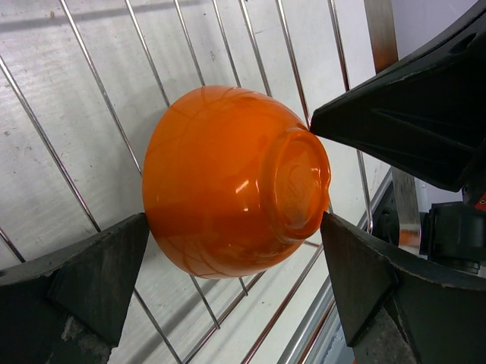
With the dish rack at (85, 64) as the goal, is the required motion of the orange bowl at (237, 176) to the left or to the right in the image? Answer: Left
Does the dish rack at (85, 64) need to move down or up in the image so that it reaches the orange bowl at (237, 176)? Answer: Down
